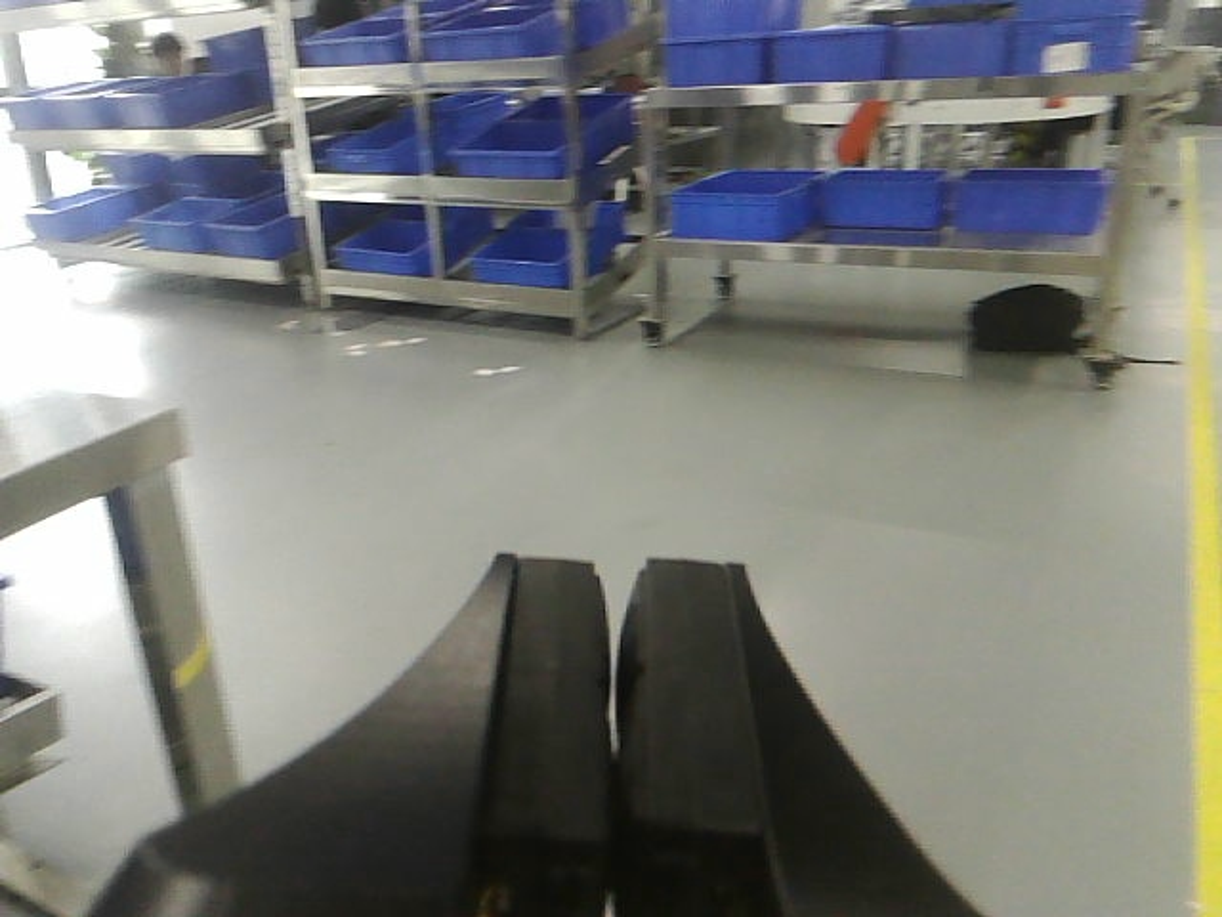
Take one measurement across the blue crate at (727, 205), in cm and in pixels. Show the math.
Actual size ≈ 52.1 cm
Edges: (673, 205), (818, 205)
Apparent size = 818 − 673 = 145 px
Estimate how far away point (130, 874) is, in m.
0.061
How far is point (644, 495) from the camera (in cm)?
219.9
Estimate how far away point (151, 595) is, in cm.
81.5
